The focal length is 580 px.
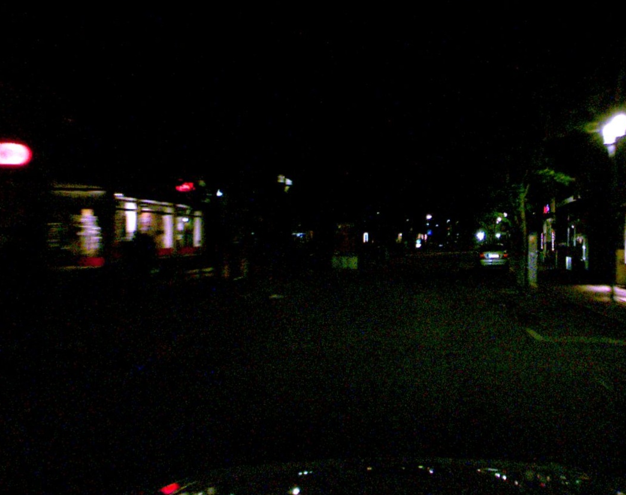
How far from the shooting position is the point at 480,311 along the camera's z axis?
1249cm

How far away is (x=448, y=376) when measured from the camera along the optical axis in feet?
21.1

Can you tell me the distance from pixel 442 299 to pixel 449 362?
8.17m

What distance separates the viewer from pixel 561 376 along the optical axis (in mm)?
6295

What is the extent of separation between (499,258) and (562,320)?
18384mm

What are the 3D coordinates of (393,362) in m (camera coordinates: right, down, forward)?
(1.08, 1.45, 7.38)

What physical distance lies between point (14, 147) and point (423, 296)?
1280cm

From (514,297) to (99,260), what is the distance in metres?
15.4

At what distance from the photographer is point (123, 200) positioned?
76.9 ft

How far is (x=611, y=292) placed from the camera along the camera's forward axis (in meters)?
16.3

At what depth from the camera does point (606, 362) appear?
7.00 metres

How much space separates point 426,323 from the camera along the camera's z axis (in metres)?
10.8

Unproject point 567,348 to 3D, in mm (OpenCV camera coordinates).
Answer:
(3682, 1438, 7954)

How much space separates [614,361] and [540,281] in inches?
571

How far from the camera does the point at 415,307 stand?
13116mm

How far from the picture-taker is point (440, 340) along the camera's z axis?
892cm

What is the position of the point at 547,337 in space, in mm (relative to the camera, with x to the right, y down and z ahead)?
(3811, 1433, 8979)
